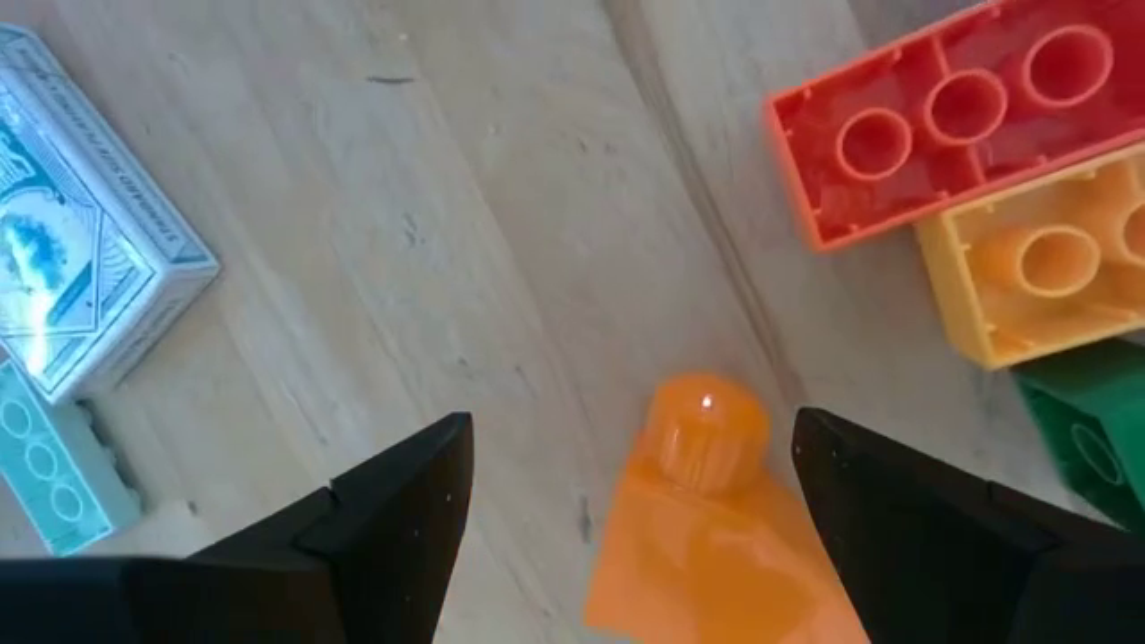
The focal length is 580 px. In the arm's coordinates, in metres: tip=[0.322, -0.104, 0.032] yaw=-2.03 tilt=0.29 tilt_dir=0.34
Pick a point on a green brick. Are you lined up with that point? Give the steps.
Green brick: pixel (1092, 430)
Where the gripper would land: (649, 380)
Gap right in the image ≈ 0.085 m
Gap up in the image ≈ -0.001 m
Image right, in the arm's axes = (cos(yaw), sin(yaw)) = (cos(-2.03), sin(-2.03)) = (-0.443, -0.896)
Image up, in the arm's axes = (-sin(yaw), cos(yaw)) = (0.896, -0.443)
Move = gap right × image right + gap up × image up = 0.085 × (-0.443, -0.896) + (-0.001) × (0.896, -0.443) = (-0.039, -0.076) m
Target = tip + move = (0.322, -0.104) + (-0.039, -0.076) = (0.283, -0.180) m
Length of the move = √((-0.039)² + (-0.076)²) = 0.085 m
Lined up (within 0.02 m)? 0.085 ≥ 0.02, so no
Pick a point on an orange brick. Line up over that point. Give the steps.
Orange brick: pixel (707, 510)
Where the gripper would land: (649, 380)
Gap right in the image ≈ 0.014 m
Gap up in the image ≈ -0.020 m
Image right, in the arm's axes = (cos(yaw), sin(yaw)) = (cos(-2.03), sin(-2.03)) = (-0.443, -0.896)
Image up, in the arm's axes = (-sin(yaw), cos(yaw)) = (0.896, -0.443)
Move = gap right × image right + gap up × image up = 0.014 × (-0.443, -0.896) + (-0.020) × (0.896, -0.443) = (-0.024, -0.004) m
Target = tip + move = (0.322, -0.104) + (-0.024, -0.004) = (0.298, -0.108) m
Length of the move = √((-0.024)² + (-0.004)²) = 0.024 m
Lined up before moving (within 0.02 m)? 0.024 ≥ 0.02, so no
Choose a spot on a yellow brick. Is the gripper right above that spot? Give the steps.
Yellow brick: pixel (1047, 269)
Where the gripper would land: (649, 380)
Gap right in the image ≈ 0.075 m
Gap up in the image ≈ 0.029 m
Image right, in the arm's axes = (cos(yaw), sin(yaw)) = (cos(-2.03), sin(-2.03)) = (-0.443, -0.896)
Image up, in the arm's axes = (-sin(yaw), cos(yaw)) = (0.896, -0.443)
Move = gap right × image right + gap up × image up = 0.075 × (-0.443, -0.896) + 0.029 × (0.896, -0.443) = (-0.007, -0.080) m
Target = tip + move = (0.322, -0.104) + (-0.007, -0.080) = (0.315, -0.184) m
Length of the move = √((-0.007)² + (-0.080)²) = 0.080 m
Lined up (within 0.02 m)? 0.080 ≥ 0.02, so no
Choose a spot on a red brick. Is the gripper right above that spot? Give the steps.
Red brick: pixel (949, 117)
Where the gripper would land: (649, 380)
Gap right in the image ≈ 0.056 m
Gap up in the image ≈ 0.057 m
Image right, in the arm's axes = (cos(yaw), sin(yaw)) = (cos(-2.03), sin(-2.03)) = (-0.443, -0.896)
Image up, in the arm's axes = (-sin(yaw), cos(yaw)) = (0.896, -0.443)
Move = gap right × image right + gap up × image up = 0.056 × (-0.443, -0.896) + 0.057 × (0.896, -0.443) = (0.026, -0.075) m
Target = tip + move = (0.322, -0.104) + (0.026, -0.075) = (0.348, -0.179) m
Length of the move = √(0.026² + (-0.075)²) = 0.079 m
Lined up (within 0.02 m)? 0.079 ≥ 0.02, so no
